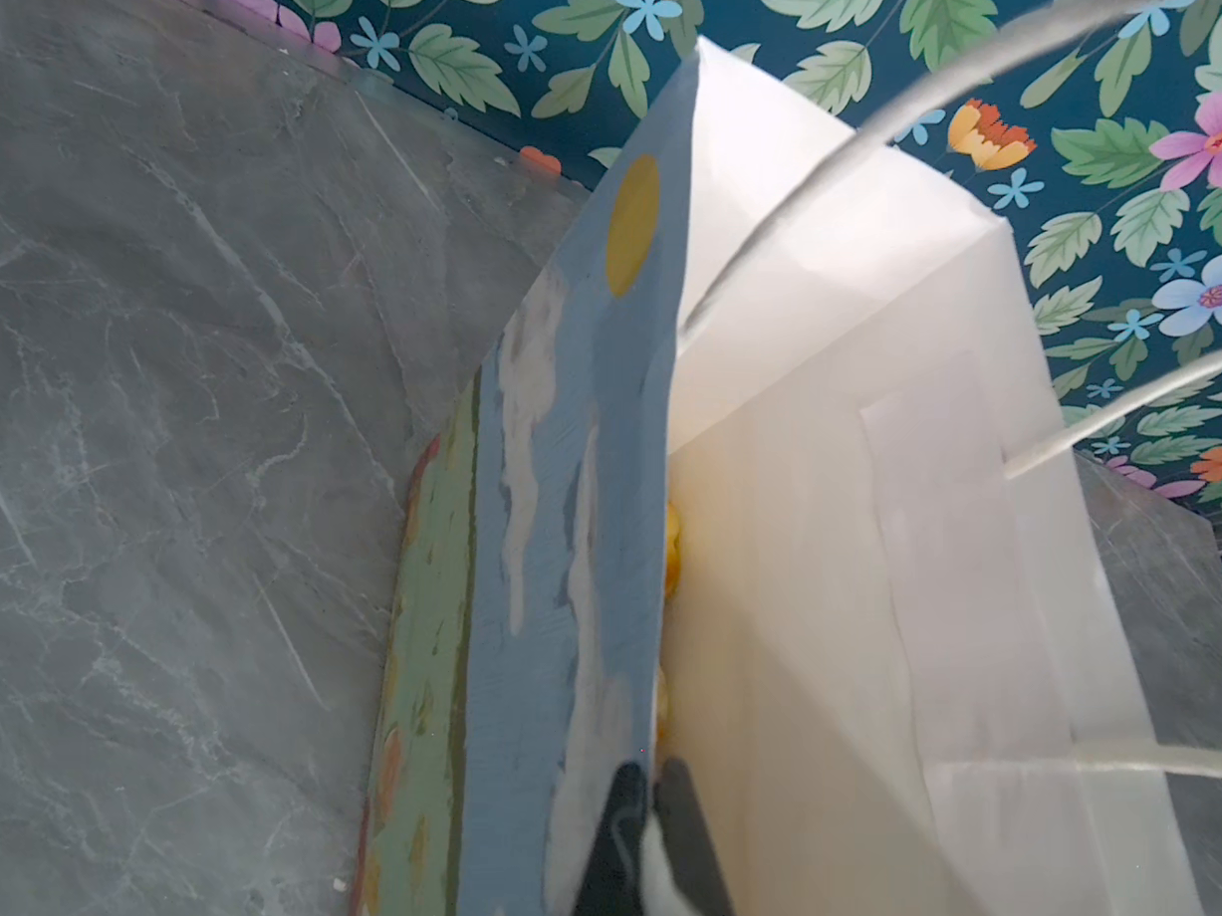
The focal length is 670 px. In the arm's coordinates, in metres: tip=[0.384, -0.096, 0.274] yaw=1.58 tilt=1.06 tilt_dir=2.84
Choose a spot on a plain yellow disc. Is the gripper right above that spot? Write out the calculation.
Plain yellow disc: at (638, 197)
Spot straight below the gripper: (550, 809)
Gap right in the image ≈ -0.004 m
Gap up in the image ≈ 0.108 m
Image right, in the arm's axes = (cos(yaw), sin(yaw)) = (cos(1.58), sin(1.58)) = (-0.009, 1.000)
Image up, in the arm's axes = (-sin(yaw), cos(yaw)) = (-1.000, -0.009)
Move = gap right × image right + gap up × image up = -0.004 × (-0.009, 1.000) + 0.108 × (-1.000, -0.009) = (-0.108, -0.005) m
Target = tip + move = (0.384, -0.096) + (-0.108, -0.005) = (0.276, -0.101) m
Length of the move = √((-0.108)² + (-0.005)²) = 0.108 m
Lined up (within 0.02 m)? 0.108 ≥ 0.02, so no
